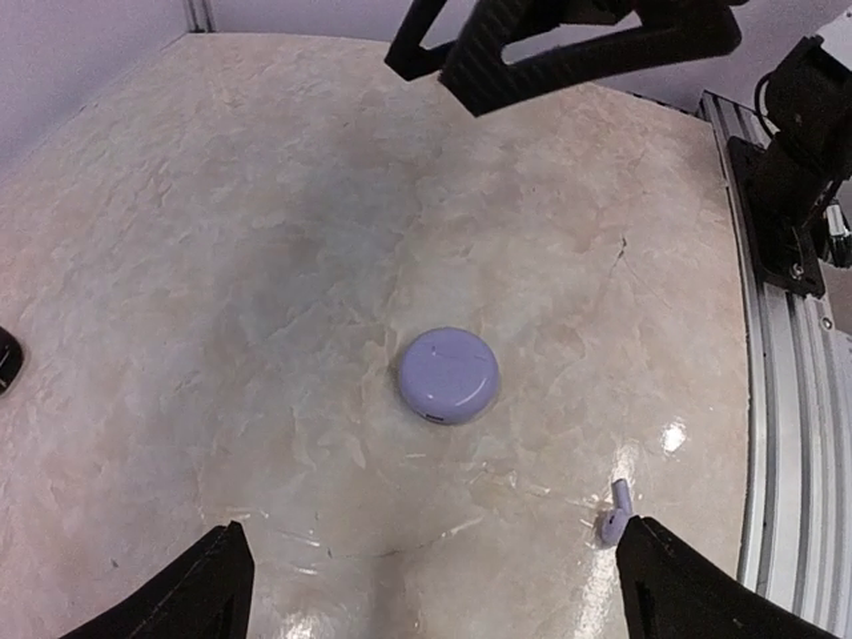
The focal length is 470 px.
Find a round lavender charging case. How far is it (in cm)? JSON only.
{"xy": [449, 376], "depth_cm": 22.4}
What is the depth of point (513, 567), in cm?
18.9
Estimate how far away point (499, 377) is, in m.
0.244
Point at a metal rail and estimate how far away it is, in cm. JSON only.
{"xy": [786, 439], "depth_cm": 22.0}
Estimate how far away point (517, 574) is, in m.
0.187
